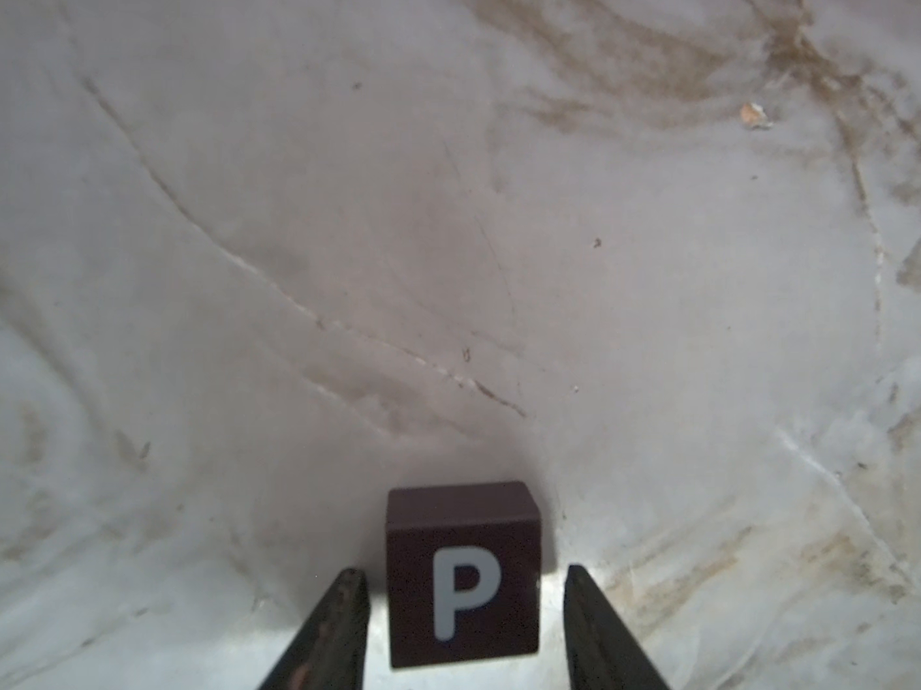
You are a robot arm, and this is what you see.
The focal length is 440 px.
The distance from the gripper fingertips to the block at x=463, y=533 is what? Reply in plain English. Answer: Distance from the claw tips to the block at x=463, y=533 is estimated at 0.023 m.
